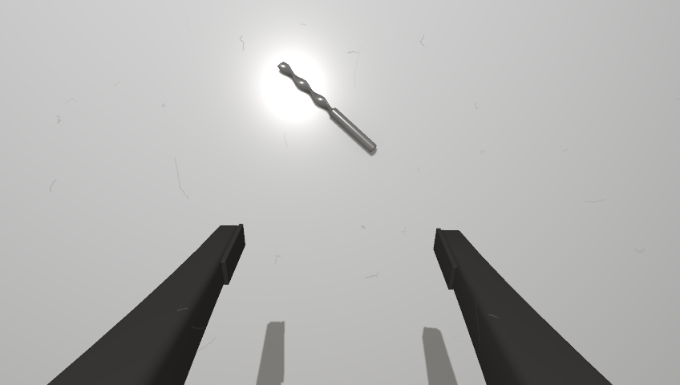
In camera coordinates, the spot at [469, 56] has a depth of 0.251 meters.
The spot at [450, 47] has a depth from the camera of 0.251 meters.
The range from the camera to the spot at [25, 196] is 0.229 meters.
